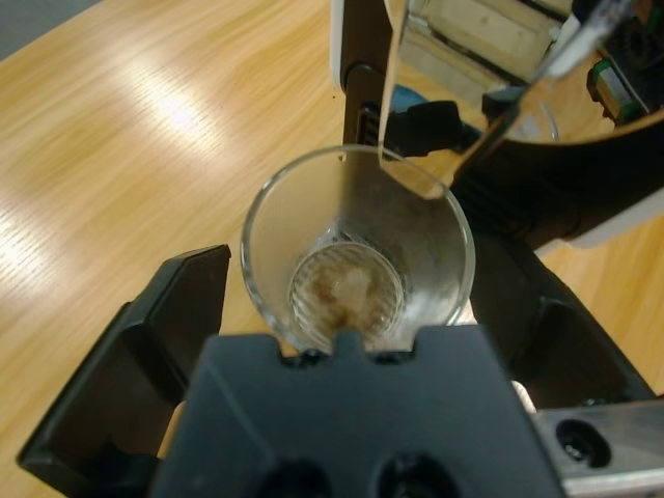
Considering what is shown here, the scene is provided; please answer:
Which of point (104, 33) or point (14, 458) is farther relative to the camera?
point (104, 33)

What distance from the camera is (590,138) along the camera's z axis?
0.06 m

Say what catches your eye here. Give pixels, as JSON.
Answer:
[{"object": "clear glass cup", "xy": [355, 249]}]

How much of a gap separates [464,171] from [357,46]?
47mm

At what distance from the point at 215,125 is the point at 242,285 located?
13.4 cm

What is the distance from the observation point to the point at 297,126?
0.799 feet

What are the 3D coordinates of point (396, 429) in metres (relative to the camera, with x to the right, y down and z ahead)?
(0.008, 0.022, 0.043)

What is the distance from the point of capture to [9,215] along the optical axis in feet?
0.66

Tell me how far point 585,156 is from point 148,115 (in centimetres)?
28.0

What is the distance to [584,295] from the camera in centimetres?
21.1

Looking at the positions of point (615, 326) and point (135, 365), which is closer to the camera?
point (135, 365)

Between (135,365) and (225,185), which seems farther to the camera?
(225,185)

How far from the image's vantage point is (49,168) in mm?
216

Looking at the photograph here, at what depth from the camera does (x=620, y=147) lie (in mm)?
62

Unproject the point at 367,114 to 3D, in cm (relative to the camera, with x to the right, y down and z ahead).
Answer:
(1.0, -5.2, 10.4)

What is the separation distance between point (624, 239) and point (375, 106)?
0.799 feet

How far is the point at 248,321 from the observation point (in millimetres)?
190

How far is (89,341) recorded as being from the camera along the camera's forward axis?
0.589 feet
